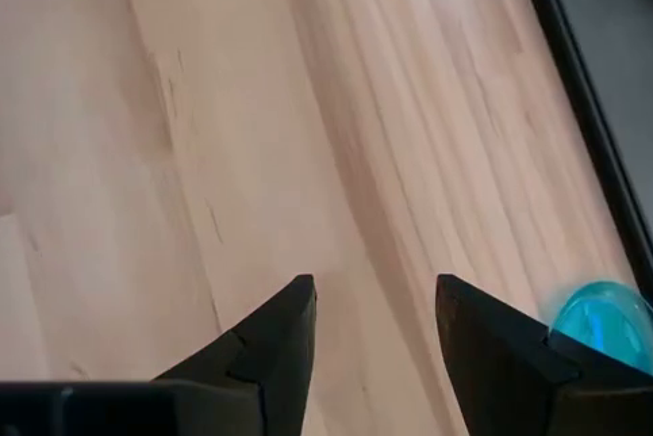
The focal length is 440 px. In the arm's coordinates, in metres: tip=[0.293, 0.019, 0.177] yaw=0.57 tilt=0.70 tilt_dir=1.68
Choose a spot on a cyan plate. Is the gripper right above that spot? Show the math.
Cyan plate: at (607, 324)
Going straight down, the gripper lands at: (252, 313)
Gap right in the picture ≈ 0.333 m
Gap up in the picture ≈ -0.005 m
Picture right, in the arm's axes = (cos(yaw), sin(yaw)) = (cos(0.57), sin(0.57)) = (0.842, 0.540)
Picture up, in the arm's axes = (-sin(yaw), cos(yaw)) = (-0.540, 0.842)
Move = gap right * picture right + gap up * picture up = 0.333 * (0.842, 0.540) + (-0.005) * (-0.540, 0.842) = (0.283, 0.176) m
Goal = tip + move = (0.293, 0.019) + (0.283, 0.176) = (0.576, 0.195) m
Length of the move = sqrt(0.283^2 + 0.176^2) = 0.333 m
Lined up (within 0.02 m)? 0.333 >= 0.02, so no
